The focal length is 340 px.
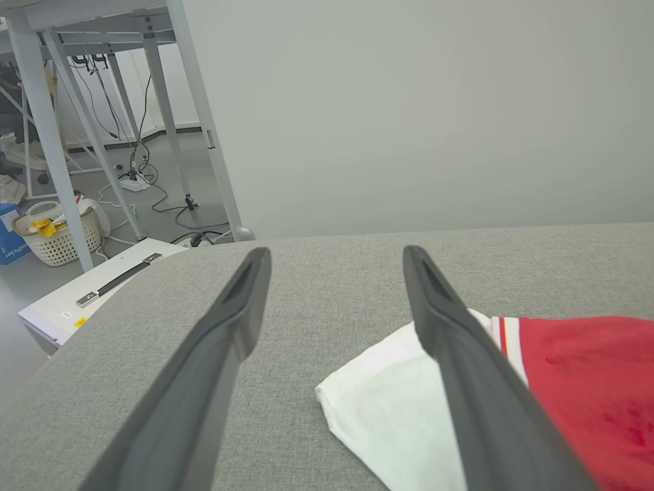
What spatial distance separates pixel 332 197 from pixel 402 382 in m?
0.433

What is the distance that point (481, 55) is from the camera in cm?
44.7

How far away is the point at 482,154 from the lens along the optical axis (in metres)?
0.517

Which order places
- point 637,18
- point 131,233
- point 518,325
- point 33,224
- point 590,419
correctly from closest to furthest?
point 590,419 → point 518,325 → point 637,18 → point 33,224 → point 131,233

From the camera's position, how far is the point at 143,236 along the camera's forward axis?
1.197 meters

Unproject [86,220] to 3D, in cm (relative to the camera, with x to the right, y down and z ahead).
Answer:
(-80.1, -8.3, 108.2)

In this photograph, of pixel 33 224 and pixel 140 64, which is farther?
pixel 140 64

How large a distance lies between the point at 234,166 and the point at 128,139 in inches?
88.06

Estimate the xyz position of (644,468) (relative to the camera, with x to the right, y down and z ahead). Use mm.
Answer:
(144, 101, 146)

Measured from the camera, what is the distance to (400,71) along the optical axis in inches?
18.78

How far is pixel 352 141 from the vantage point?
1.791 ft

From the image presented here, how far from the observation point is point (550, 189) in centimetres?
52.6

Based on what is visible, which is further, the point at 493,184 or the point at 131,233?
the point at 131,233

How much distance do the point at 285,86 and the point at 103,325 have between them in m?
0.414

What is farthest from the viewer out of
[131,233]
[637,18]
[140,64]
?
[140,64]

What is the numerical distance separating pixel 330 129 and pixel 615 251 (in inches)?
15.92

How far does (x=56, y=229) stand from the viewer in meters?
1.001

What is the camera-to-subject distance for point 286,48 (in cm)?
48.7

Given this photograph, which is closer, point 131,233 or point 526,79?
point 526,79

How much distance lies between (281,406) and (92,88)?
2640mm

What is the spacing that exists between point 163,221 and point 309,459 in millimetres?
1313

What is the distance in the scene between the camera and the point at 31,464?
20.1cm

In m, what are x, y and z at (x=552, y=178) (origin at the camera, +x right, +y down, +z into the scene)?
(0.355, -0.106, 0.516)
